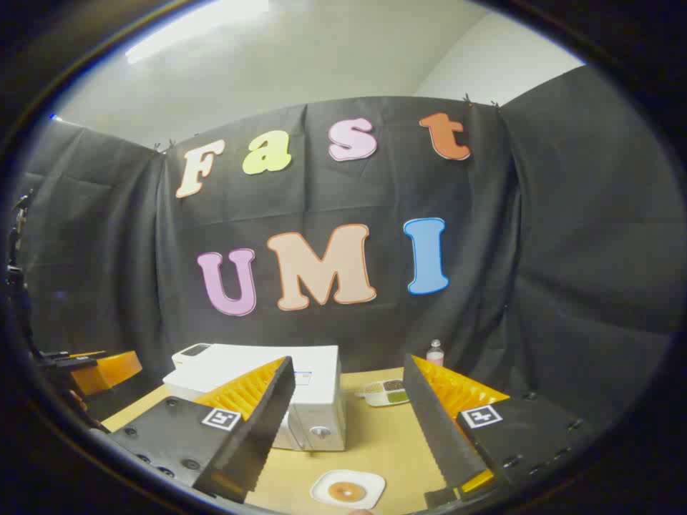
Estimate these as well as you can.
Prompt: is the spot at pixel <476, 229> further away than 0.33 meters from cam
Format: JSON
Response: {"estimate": true}

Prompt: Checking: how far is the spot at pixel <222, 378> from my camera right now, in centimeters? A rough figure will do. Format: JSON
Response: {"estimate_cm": 42}

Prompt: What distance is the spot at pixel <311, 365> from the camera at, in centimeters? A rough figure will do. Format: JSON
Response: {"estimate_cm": 49}

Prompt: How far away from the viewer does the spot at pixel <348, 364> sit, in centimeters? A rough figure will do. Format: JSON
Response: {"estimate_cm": 80}

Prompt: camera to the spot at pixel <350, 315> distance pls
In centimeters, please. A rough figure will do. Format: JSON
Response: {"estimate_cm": 79}

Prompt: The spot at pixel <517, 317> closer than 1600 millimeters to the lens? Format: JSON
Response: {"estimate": true}

